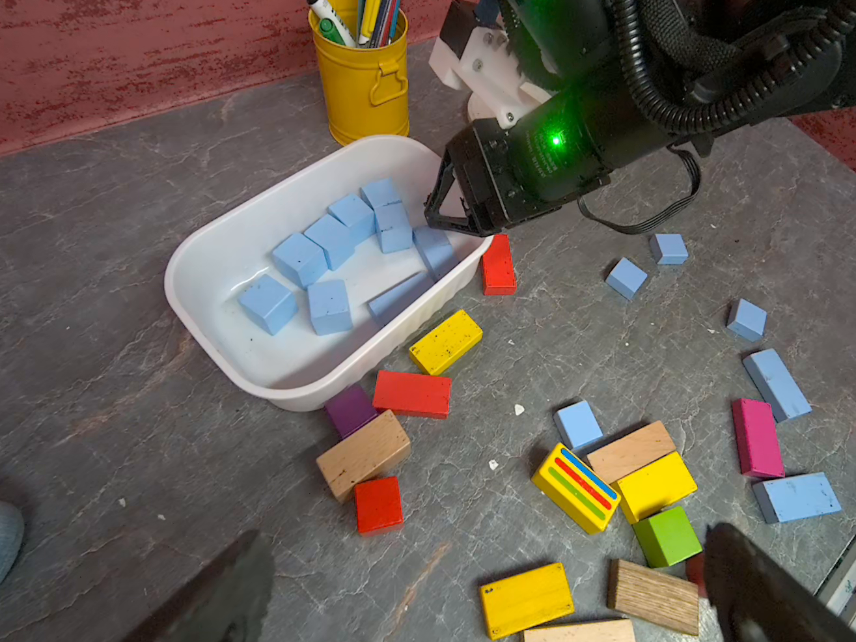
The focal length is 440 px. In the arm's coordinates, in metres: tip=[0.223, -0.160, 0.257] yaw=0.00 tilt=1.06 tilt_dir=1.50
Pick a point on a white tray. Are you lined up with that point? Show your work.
White tray: at (295, 366)
Where the gripper would land if it went straight down: (441, 589)
Error right in the picture ≈ -0.129 m
Error up in the picture ≈ 0.146 m
Picture right, in the arm's axes = (cos(yaw), sin(yaw)) = (cos(0.00), sin(0.00)) = (1.000, 0.000)
Picture up, in the arm's axes = (-sin(yaw), cos(yaw)) = (0.000, 1.000)
Move = error right × picture right + error up × picture up = -0.129 × (1.000, 0.000) + 0.146 × (0.000, 1.000) = (-0.129, 0.146) m
New position = tip + move = (0.223, -0.160) + (-0.129, 0.146) = (0.094, -0.014) m
Distance to move = √((-0.129)² + 0.146²) = 0.195 m
Lined up (within 0.02 m)? 0.195 ≥ 0.02, so no
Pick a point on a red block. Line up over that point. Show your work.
Red block: at (409, 393)
Where the gripper would land if it went straight down: (441, 589)
Error right in the picture ≈ -0.034 m
Error up in the picture ≈ 0.124 m
Picture right, in the arm's axes = (cos(yaw), sin(yaw)) = (cos(0.00), sin(0.00)) = (1.000, 0.000)
Picture up, in the arm's axes = (-sin(yaw), cos(yaw)) = (0.000, 1.000)
Move = error right × picture right + error up × picture up = -0.034 × (1.000, 0.000) + 0.124 × (0.000, 1.000) = (-0.034, 0.124) m
New position = tip + move = (0.223, -0.160) + (-0.034, 0.124) = (0.189, -0.036) m
Distance to move = √((-0.034)² + 0.124²) = 0.129 m
Lined up to begin with (within 0.02 m)? 0.129 ≥ 0.02, so no
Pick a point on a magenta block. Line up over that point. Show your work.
Magenta block: at (751, 412)
Where the gripper would land if it went straight down: (441, 589)
Error right in the picture ≈ 0.261 m
Error up in the picture ≈ 0.123 m
Picture right, in the arm's axes = (cos(yaw), sin(yaw)) = (cos(0.00), sin(0.00)) = (1.000, 0.000)
Picture up, in the arm's axes = (-sin(yaw), cos(yaw)) = (0.000, 1.000)
Move = error right × picture right + error up × picture up = 0.261 × (1.000, 0.000) + 0.123 × (0.000, 1.000) = (0.261, 0.123) m
New position = tip + move = (0.223, -0.160) + (0.261, 0.123) = (0.484, -0.037) m
Distance to move = √(0.261² + 0.123²) = 0.289 m
Lined up to begin with (within 0.02 m)? 0.289 ≥ 0.02, so no
